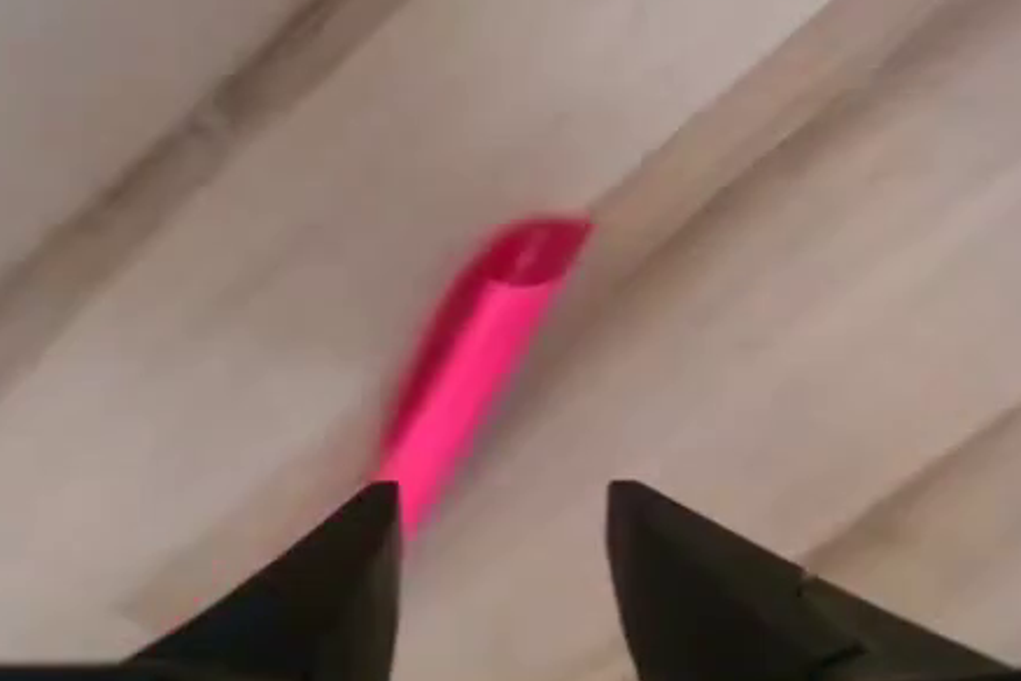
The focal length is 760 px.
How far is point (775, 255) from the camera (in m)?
0.139
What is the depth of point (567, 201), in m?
0.130
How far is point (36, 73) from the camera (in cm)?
11.2
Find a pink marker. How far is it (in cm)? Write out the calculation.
Pixel: (507, 288)
Edges: (424, 338), (505, 384)
Size in pixels = √((505 - 424)² + (384 - 338)²) = 93 px
Physical size ≈ 1.7 cm
Depth = focal length × physical size / size in pixels = 760 × 1.7 / 93 = 13.9 cm
